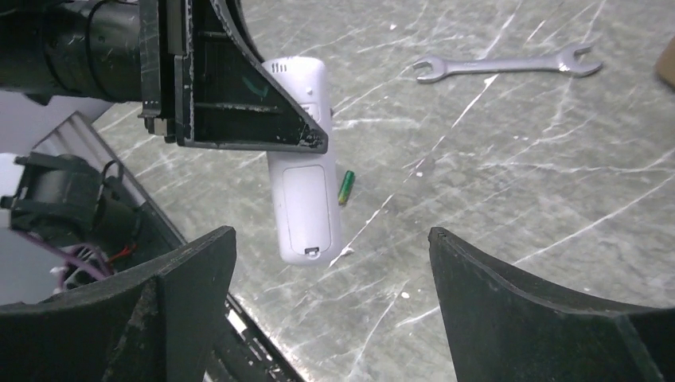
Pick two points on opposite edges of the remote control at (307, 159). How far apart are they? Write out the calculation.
Actual span ≈ 4.4 cm
Opposite edges: (268, 164), (335, 157)
Apparent span = sqrt((335 - 268)^2 + (164 - 157)^2) = 67 px
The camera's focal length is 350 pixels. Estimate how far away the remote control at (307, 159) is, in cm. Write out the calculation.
Depth = focal length * actual span / apparent span = 350 * 4.4 / 67 = 23.0 cm
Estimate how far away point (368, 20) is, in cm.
54.9
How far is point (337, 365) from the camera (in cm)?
35.0
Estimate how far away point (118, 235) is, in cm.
43.4
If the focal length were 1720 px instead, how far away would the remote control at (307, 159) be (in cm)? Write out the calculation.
Depth = focal length * actual span / apparent span = 1720 * 4.4 / 67 = 113.0 cm
